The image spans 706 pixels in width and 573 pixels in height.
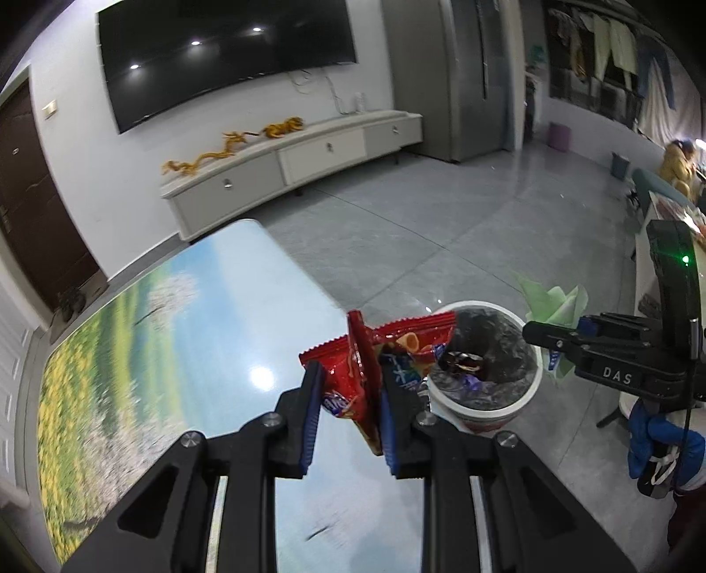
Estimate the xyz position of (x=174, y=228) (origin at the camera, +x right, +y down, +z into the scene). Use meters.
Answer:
(-1.057, -0.418, 1.357)

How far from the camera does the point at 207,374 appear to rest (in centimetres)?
24.2

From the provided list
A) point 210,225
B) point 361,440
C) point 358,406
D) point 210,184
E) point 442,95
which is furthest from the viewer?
point 442,95

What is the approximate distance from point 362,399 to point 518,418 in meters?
0.678

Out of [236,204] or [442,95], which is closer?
[236,204]

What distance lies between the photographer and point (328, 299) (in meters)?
0.294

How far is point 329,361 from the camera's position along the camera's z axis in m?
0.127

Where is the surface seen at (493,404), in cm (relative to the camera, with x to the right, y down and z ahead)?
(22.7, 17.0, 35.9)

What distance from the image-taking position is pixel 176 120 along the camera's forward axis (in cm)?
100.9

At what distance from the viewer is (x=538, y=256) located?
961 mm

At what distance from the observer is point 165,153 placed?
1079 mm

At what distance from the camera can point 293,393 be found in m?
0.096

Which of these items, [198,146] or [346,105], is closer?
[198,146]

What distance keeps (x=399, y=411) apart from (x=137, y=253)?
1.785 metres

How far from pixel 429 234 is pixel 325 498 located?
44.89 inches

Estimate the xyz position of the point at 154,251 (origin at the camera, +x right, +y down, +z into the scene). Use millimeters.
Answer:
(-1188, -276, 1325)

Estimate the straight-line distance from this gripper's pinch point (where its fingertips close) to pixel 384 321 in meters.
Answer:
0.717

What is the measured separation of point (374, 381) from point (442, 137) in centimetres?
210.8

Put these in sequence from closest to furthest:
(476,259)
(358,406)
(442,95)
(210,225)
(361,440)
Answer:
(358,406), (361,440), (476,259), (210,225), (442,95)

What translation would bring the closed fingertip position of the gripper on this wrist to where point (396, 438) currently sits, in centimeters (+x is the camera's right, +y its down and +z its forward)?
(1.5, 0.8, -5.8)

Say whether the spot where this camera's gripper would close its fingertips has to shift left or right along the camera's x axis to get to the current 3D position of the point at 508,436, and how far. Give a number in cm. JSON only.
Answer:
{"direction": "right", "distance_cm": 4.9}

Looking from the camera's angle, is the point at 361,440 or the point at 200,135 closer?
the point at 361,440

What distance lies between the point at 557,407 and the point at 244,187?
1584 mm

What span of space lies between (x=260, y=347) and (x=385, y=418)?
0.200 metres

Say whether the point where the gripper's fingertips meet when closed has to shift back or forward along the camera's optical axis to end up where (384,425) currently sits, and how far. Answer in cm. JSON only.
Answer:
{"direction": "back", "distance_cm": 4.5}

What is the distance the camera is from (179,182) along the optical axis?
1070 millimetres

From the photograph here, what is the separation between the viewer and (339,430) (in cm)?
19.3
